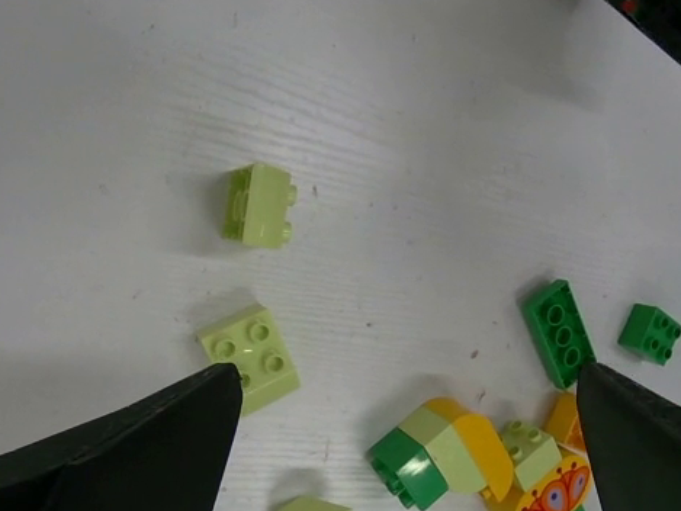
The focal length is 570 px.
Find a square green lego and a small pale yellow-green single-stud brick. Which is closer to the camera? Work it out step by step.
Square green lego: at (649, 336), depth ≈ 38.0 cm
Small pale yellow-green single-stud brick: at (424, 426), depth ≈ 30.5 cm
Comparison: 30.5 < 38.0
Answer: small pale yellow-green single-stud brick
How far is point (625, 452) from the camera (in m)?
0.115
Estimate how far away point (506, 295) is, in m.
0.339
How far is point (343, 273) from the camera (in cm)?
28.7
